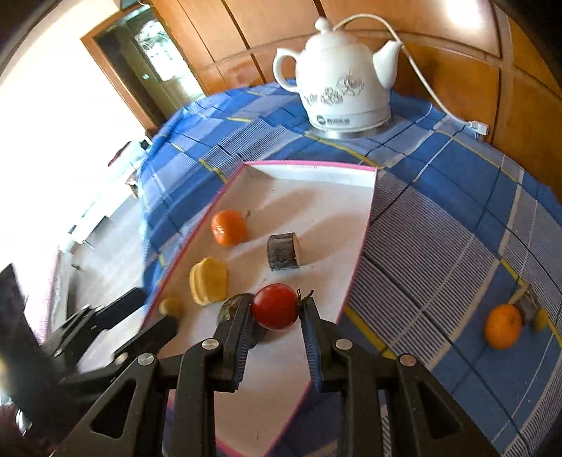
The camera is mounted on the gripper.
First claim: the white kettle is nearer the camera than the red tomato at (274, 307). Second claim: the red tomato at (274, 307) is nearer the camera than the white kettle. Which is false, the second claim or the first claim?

the first claim

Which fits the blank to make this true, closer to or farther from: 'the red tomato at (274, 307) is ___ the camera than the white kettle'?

closer to

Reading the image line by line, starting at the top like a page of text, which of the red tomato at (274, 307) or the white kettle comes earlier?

the white kettle

